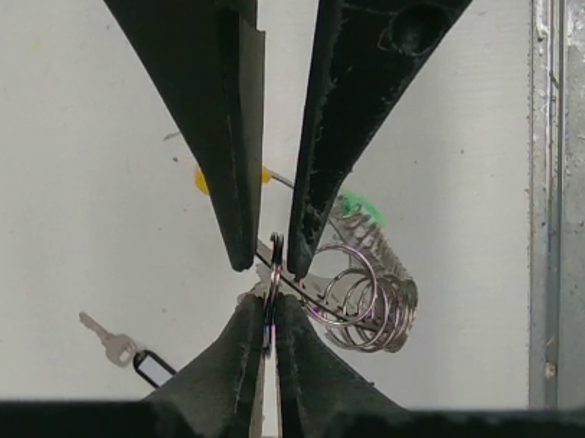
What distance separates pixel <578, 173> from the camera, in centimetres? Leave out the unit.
35
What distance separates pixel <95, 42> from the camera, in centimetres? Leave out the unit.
39
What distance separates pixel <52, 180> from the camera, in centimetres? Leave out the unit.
41
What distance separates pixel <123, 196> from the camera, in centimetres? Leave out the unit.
40
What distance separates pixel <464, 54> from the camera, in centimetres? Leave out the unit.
35
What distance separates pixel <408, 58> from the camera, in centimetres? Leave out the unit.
8
